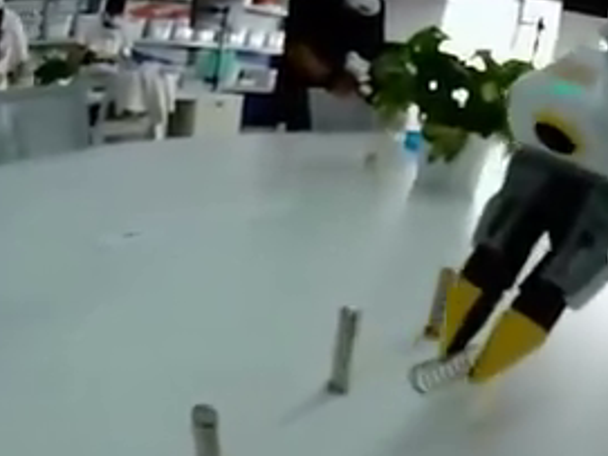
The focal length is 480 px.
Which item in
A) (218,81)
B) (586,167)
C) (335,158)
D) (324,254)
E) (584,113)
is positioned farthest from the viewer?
(218,81)

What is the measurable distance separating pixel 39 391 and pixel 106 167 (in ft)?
2.249

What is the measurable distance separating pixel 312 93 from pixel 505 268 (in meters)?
1.389

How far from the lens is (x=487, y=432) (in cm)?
25.6

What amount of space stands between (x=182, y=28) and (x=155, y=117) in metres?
2.522

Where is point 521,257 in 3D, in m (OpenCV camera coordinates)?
(0.121, 0.014, 0.246)

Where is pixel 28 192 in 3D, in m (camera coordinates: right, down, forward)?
(-0.461, -0.076, 0.693)

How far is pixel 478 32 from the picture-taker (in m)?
5.231

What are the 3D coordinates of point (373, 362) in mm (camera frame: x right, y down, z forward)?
(48, 96, 326)

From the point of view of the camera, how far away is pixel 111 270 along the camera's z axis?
439mm

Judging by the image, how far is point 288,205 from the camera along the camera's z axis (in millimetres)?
695

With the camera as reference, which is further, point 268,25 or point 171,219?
point 268,25

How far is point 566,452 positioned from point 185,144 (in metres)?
1.059

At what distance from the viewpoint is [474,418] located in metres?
0.268

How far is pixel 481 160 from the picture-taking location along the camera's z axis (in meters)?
0.886

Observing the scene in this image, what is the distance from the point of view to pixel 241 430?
25.2cm

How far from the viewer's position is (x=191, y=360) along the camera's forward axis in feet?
1.030

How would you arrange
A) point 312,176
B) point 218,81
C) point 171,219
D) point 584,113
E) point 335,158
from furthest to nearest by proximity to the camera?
point 218,81 > point 335,158 > point 312,176 > point 171,219 > point 584,113

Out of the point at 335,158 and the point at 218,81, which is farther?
the point at 218,81

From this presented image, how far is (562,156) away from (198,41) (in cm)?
494.1

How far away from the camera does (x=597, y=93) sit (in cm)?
17.4

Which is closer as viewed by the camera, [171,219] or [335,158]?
[171,219]

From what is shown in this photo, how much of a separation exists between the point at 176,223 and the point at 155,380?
312 mm
